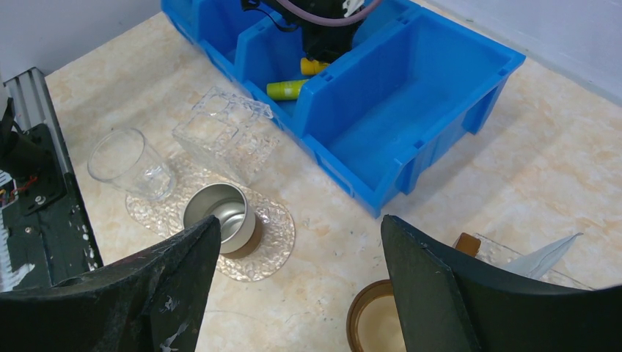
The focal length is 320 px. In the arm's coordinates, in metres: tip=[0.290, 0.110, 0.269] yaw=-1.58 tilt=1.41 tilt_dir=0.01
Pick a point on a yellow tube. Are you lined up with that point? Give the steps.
Yellow tube: at (284, 91)
Going straight down, the gripper lands at: (338, 307)
Offset right in the picture ≈ -0.069 m
Offset up in the picture ≈ 0.322 m
Picture right, in the arm's axes = (cos(yaw), sin(yaw)) = (cos(-1.58), sin(-1.58)) = (-0.009, -1.000)
Picture up, in the arm's axes = (-sin(yaw), cos(yaw)) = (1.000, -0.009)
Move = offset right × picture right + offset up × picture up = -0.069 × (-0.009, -1.000) + 0.322 × (1.000, -0.009) = (0.323, 0.066) m
Target = tip + move = (0.290, 0.110) + (0.323, 0.066) = (0.613, 0.176) m
Distance to move = √(0.323² + 0.066²) = 0.330 m
Lined up (within 0.02 m)? 0.330 ≥ 0.02, so no
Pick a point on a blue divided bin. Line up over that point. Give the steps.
Blue divided bin: at (383, 111)
Going straight down, the gripper lands at: (338, 307)
Offset right in the picture ≈ 0.083 m
Offset up in the picture ≈ 0.278 m
Picture right, in the arm's axes = (cos(yaw), sin(yaw)) = (cos(-1.58), sin(-1.58)) = (-0.009, -1.000)
Picture up, in the arm's axes = (-sin(yaw), cos(yaw)) = (1.000, -0.009)
Move = offset right × picture right + offset up × picture up = 0.083 × (-0.009, -1.000) + 0.278 × (1.000, -0.009) = (0.277, -0.086) m
Target = tip + move = (0.290, 0.110) + (0.277, -0.086) = (0.567, 0.024) m
Distance to move = √(0.277² + (-0.086)²) = 0.290 m
Lined up before the move (within 0.02 m)? 0.290 ≥ 0.02, so no
